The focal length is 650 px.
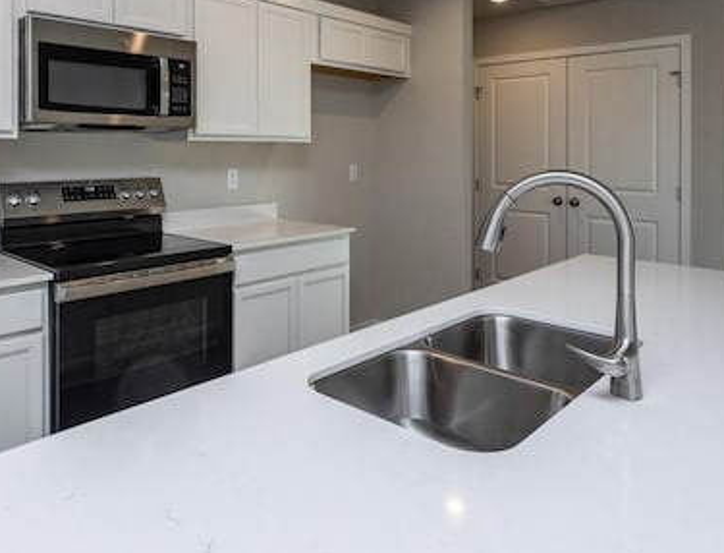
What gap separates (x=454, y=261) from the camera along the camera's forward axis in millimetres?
4094

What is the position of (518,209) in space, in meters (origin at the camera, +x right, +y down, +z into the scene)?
(1.19, -0.52, 5.06)

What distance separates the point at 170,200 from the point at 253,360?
953 millimetres

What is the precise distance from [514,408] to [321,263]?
198 centimetres

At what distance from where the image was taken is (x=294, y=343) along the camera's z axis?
309 centimetres

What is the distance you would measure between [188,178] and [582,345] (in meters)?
2.31

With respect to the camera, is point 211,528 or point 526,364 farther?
point 526,364

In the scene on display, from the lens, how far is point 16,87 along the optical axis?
223 cm

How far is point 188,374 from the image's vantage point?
8.24 ft

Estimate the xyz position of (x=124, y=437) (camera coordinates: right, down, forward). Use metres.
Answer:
(-0.34, 0.23, 0.94)

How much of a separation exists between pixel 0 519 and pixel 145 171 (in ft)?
8.35

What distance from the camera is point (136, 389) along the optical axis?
230 cm

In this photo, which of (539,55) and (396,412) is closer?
(396,412)

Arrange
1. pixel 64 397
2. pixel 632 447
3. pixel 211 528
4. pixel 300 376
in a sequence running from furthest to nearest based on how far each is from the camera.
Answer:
pixel 64 397 > pixel 300 376 > pixel 632 447 > pixel 211 528

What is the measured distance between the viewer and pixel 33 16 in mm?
2197

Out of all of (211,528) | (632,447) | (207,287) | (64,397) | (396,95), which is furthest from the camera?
(396,95)

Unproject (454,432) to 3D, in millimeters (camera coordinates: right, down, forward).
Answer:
(190, 321, 1405)

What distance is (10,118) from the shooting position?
223 centimetres

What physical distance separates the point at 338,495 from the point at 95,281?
162cm

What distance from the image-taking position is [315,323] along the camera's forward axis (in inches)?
126

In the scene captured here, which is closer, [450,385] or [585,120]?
[450,385]

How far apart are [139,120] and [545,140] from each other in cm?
326

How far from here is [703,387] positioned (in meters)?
1.22
